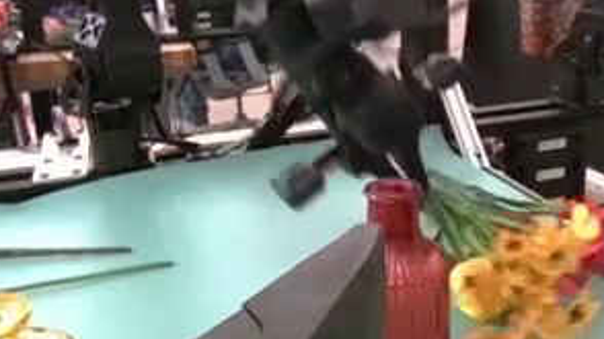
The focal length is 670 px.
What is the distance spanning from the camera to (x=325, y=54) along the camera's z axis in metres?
0.49

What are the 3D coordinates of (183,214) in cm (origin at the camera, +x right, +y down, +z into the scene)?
(-10.5, 4.2, 66.2)

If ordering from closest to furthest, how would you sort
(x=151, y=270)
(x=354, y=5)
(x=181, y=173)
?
(x=354, y=5)
(x=151, y=270)
(x=181, y=173)

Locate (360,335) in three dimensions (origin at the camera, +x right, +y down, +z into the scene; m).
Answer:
(0.008, 0.021, 0.087)

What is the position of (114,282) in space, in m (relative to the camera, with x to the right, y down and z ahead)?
(-0.137, 0.085, 0.547)

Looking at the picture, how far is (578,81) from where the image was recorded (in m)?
0.89

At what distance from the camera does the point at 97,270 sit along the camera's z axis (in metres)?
0.57

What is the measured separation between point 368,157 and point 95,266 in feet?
0.77

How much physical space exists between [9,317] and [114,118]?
458mm

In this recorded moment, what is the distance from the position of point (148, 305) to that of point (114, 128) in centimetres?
30.0

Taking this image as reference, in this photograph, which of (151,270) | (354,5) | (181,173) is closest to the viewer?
(354,5)

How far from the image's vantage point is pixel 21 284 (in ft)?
1.84

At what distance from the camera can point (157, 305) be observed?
1.661 feet

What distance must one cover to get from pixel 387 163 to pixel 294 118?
27.8 centimetres

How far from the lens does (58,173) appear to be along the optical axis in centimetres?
77.4

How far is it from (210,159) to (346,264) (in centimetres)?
72.3

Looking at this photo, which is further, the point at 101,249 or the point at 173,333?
the point at 101,249

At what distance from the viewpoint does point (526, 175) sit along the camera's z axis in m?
0.87

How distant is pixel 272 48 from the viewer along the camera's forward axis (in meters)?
0.50

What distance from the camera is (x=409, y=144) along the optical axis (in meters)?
0.52

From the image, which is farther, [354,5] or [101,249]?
[101,249]

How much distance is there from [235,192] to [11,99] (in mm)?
1292
